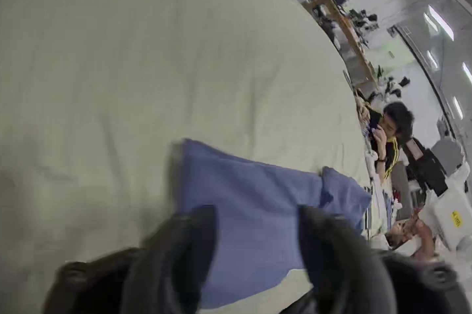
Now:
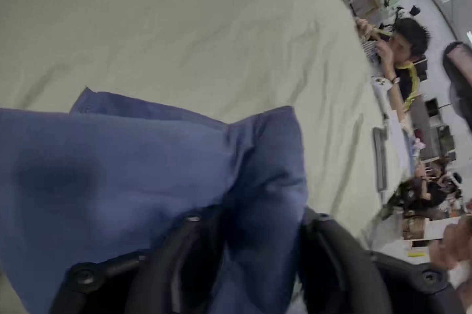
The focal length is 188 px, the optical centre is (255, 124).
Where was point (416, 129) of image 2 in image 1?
[395, 191]
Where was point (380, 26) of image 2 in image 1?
[372, 95]
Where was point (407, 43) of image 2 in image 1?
[394, 124]
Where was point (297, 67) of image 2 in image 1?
[333, 150]
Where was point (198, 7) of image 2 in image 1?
[303, 116]
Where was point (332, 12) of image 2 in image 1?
[345, 102]
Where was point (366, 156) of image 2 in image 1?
hidden
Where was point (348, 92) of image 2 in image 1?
[352, 163]
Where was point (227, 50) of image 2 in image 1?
[313, 142]
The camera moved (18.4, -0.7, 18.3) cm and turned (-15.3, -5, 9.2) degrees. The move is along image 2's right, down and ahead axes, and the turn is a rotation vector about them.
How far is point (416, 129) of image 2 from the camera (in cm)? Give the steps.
Same point in image 1: (395, 191)
Lens distortion: too large to triangulate
Depth by eye ≈ 248.7 cm
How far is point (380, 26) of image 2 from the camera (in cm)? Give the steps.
Same point in image 1: (372, 95)
Lens distortion: too large to triangulate
Depth by eye ≈ 306.4 cm
